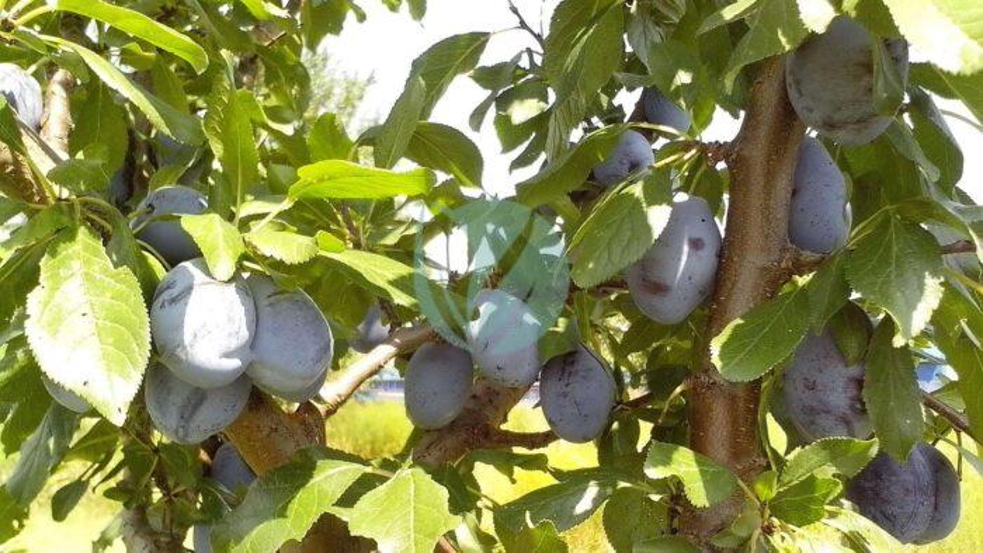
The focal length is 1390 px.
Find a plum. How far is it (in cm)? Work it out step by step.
Location: (202, 324)
Endpoints: (181, 263), (223, 385)
Size in the image = √((223 − 181)² + (385 − 263)²) = 129 px
Real size ≈ 4.7 cm
Depth = focal length × real size / size in the image = 1390 × 4.7 / 129 = 50.6 cm
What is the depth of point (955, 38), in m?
0.398
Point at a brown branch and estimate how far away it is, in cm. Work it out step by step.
Location: (371, 365)
Endpoints: (322, 409), (429, 327)
Size in the image = √((429 − 322)² + (409 − 327)²) = 135 px
Real size ≈ 6.1 cm
Depth = focal length × real size / size in the image = 1390 × 6.1 / 135 = 62.8 cm
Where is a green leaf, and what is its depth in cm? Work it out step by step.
Location: (89, 323)
Endpoints: (63, 230), (117, 424)
Size in the image = √((117 − 63)² + (424 − 230)²) = 201 px
Real size ≈ 6.9 cm
Depth = focal length × real size / size in the image = 1390 × 6.9 / 201 = 47.7 cm
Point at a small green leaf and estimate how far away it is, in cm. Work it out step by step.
Location: (691, 473)
Endpoints: (649, 452), (732, 493)
Size in the image = √((732 − 649)² + (493 − 452)²) = 93 px
Real size ≈ 3.5 cm
Depth = focal length × real size / size in the image = 1390 × 3.5 / 93 = 52.3 cm
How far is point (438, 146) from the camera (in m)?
0.659
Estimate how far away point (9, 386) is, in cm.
53.6
